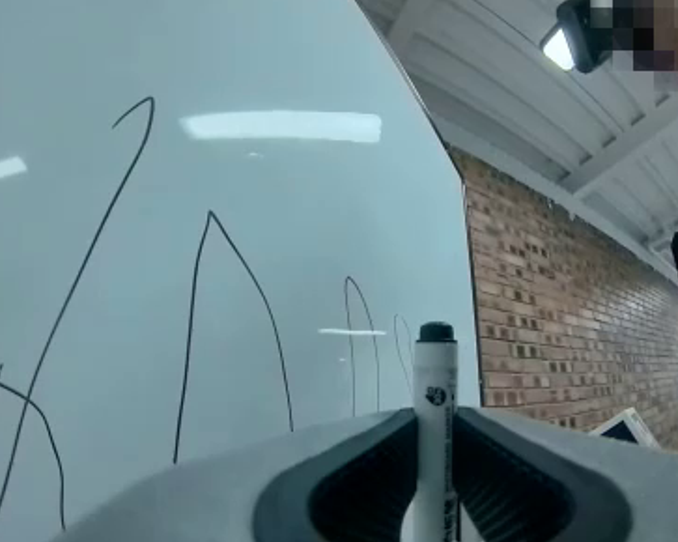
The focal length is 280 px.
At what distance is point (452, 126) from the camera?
4.914 feet

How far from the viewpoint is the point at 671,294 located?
171.2 cm

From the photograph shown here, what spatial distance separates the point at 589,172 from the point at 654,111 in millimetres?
700

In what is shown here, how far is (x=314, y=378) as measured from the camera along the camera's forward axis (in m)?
0.169

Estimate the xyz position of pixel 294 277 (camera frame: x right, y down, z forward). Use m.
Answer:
(-0.027, 0.004, 0.178)

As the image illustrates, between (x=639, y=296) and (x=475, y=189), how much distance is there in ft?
6.137

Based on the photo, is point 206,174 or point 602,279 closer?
point 206,174

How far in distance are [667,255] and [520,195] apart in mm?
2565

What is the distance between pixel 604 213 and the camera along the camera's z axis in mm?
1782

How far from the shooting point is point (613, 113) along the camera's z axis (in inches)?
46.11

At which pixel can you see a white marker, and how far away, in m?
[434, 404], 0.093 m

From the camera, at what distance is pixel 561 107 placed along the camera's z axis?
1.305m

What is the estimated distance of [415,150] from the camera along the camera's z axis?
0.411m

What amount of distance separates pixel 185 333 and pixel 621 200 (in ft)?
10.360

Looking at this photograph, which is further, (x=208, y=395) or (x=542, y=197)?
(x=542, y=197)

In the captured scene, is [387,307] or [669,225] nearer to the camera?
[387,307]

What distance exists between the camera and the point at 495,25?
1.057m

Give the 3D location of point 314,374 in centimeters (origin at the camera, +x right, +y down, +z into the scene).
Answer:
(-1.6, 6.2, 17.0)
